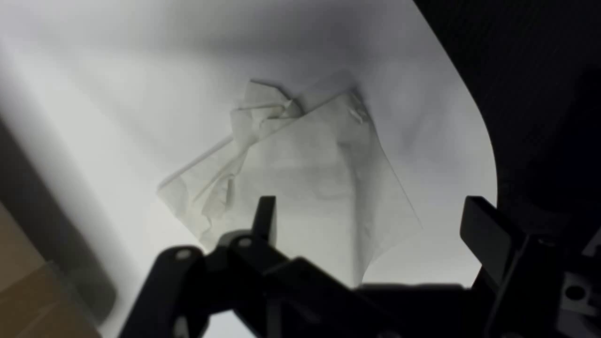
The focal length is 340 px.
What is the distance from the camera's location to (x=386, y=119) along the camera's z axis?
0.699 ft

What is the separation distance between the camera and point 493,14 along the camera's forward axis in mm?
977

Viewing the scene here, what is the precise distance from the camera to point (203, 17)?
17.8cm

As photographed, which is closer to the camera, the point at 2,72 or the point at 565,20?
the point at 2,72

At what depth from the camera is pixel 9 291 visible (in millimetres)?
161

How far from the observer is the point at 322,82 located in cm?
19.9

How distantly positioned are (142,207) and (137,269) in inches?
1.69

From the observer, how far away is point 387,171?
0.735ft

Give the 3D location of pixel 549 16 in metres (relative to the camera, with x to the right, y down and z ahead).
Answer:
(0.718, -0.448, 1.006)

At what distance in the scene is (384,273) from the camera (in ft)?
0.815

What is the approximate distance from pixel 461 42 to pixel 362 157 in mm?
956

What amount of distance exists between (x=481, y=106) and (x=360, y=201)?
101.8cm

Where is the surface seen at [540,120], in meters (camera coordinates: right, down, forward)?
(0.760, -0.158, 1.105)

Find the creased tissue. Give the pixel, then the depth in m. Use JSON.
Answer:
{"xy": [305, 188], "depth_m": 0.208}

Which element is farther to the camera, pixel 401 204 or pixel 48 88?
pixel 401 204

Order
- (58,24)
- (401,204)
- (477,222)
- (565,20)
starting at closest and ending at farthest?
(477,222) → (58,24) → (401,204) → (565,20)

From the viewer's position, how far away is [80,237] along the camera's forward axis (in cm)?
20.3

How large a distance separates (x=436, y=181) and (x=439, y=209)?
0.84 inches
